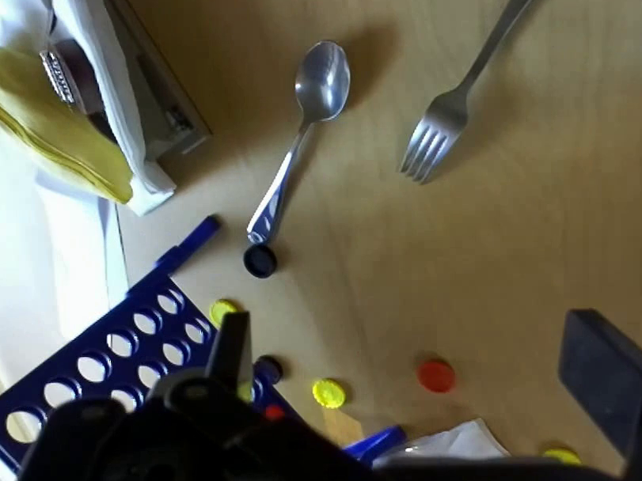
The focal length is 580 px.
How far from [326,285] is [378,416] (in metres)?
0.14

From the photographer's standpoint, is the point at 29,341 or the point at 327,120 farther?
the point at 29,341

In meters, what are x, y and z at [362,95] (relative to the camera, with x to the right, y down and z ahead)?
(0.029, -0.103, 0.418)

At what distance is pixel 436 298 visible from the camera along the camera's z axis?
0.47 metres

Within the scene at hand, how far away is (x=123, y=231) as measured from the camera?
59.1 cm

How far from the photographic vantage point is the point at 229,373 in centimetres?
12.4

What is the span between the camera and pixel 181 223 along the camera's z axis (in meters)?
0.55

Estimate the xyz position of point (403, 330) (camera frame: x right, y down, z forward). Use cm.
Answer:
(7.0, 7.7, 49.5)

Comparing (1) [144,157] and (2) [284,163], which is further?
(2) [284,163]

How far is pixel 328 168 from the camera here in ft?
1.50

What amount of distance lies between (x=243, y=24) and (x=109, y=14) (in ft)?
0.35

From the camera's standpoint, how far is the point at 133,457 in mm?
107

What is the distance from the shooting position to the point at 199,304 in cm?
58.5

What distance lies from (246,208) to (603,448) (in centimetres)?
35.3

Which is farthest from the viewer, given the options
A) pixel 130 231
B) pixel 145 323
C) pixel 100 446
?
pixel 130 231

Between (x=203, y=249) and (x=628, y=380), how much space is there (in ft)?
1.50

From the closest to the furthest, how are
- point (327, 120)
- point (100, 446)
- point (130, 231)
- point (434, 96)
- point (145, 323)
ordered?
point (100, 446)
point (434, 96)
point (327, 120)
point (145, 323)
point (130, 231)

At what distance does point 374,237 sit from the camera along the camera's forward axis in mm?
467

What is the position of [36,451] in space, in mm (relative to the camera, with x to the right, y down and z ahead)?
(-47, 35, 94)

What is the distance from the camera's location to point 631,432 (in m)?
0.13

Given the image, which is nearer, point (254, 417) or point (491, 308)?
point (254, 417)

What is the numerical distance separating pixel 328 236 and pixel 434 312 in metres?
0.11

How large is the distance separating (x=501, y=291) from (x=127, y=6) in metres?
0.36
